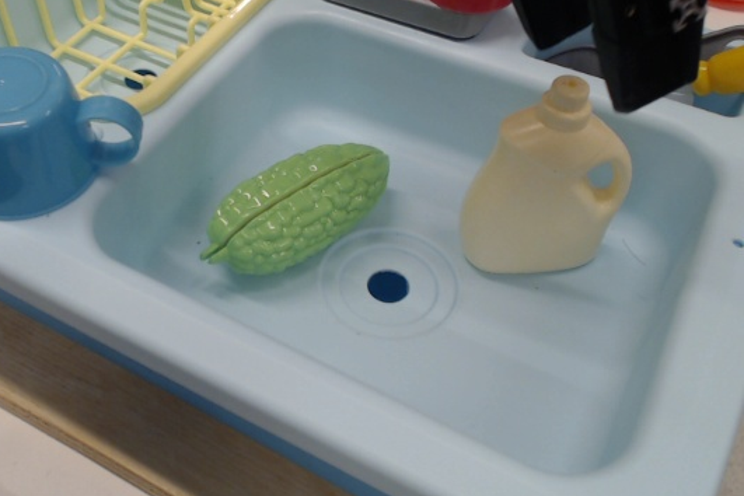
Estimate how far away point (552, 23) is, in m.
0.31
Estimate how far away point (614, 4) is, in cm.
23.5
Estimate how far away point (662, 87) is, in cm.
26.5
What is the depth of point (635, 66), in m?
0.25
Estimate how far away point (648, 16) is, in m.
0.24
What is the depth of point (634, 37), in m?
0.24
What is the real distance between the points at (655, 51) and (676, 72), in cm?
1.3
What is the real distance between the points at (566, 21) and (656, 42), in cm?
5.8
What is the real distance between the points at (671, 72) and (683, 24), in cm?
3.7
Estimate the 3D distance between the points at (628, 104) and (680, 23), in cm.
4.0
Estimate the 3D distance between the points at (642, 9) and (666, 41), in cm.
2.6
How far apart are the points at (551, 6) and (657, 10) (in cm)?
7.4
